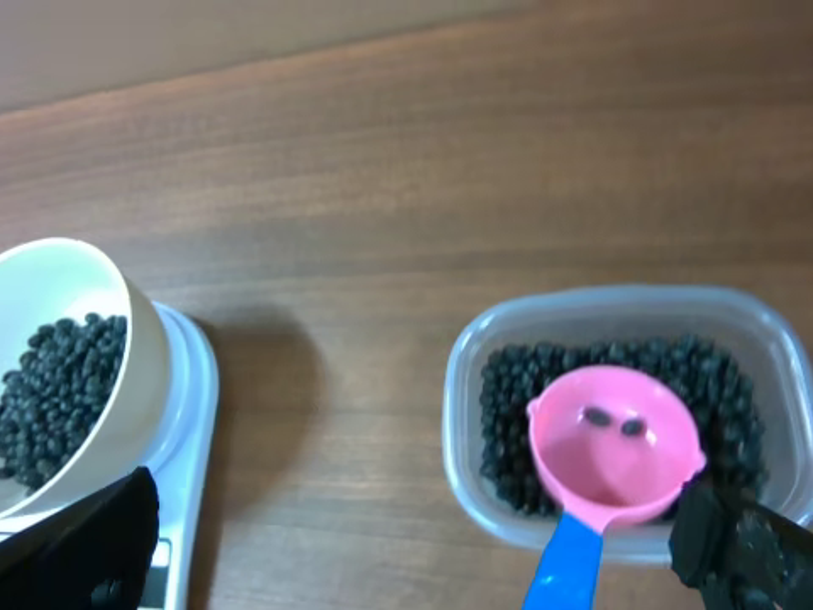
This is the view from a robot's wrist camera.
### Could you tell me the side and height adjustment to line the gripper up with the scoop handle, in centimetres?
right: 5.7 / down: 11.7

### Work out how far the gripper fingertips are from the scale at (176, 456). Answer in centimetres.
30.3

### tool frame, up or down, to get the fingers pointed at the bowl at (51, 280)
down

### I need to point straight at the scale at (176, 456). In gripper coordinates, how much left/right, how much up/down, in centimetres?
left: 15.9 / down: 16.1

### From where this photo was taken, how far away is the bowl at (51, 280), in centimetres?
35.9

